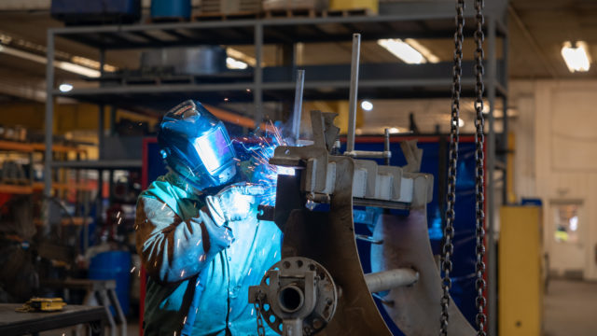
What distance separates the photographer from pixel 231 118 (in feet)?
24.8

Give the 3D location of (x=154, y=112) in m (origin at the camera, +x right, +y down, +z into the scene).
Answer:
(-2.17, -0.84, 10.48)

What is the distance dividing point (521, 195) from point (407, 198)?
16992 millimetres

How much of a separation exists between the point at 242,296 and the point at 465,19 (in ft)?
20.1

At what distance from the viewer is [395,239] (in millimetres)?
2939

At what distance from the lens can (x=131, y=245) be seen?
9969mm

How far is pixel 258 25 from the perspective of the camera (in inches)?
316

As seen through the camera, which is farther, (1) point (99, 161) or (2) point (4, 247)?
(1) point (99, 161)

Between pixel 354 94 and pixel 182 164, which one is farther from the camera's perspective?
pixel 182 164

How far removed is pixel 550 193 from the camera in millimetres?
18812

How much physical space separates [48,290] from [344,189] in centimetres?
525

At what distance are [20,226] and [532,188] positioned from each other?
15.1 m

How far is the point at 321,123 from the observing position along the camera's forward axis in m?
2.03

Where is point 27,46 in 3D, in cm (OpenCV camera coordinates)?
(-622, -279, 1599)

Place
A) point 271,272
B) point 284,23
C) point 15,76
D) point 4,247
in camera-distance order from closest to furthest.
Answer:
1. point 271,272
2. point 4,247
3. point 284,23
4. point 15,76

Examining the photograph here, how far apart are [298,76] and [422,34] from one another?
6.54 metres

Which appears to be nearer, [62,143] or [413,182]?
[413,182]

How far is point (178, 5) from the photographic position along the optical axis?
836 cm

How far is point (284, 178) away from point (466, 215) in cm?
447

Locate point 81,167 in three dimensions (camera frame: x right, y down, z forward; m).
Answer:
(-2.81, -0.01, 9.02)

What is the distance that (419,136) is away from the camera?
6.56 m

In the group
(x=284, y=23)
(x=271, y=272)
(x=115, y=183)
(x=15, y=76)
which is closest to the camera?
(x=271, y=272)

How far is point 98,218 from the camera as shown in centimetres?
1125
